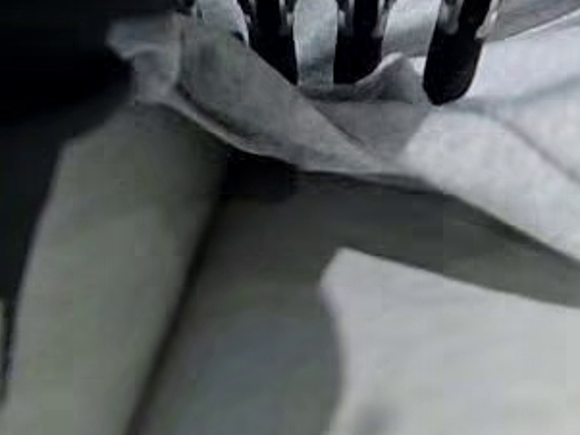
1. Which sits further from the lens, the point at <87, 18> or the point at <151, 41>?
The point at <151, 41>.
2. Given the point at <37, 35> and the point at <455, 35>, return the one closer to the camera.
The point at <37, 35>.
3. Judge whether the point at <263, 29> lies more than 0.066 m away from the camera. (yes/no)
Yes.
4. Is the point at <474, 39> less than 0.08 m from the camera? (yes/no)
No.
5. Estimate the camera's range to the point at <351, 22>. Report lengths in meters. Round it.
About 0.16 m.
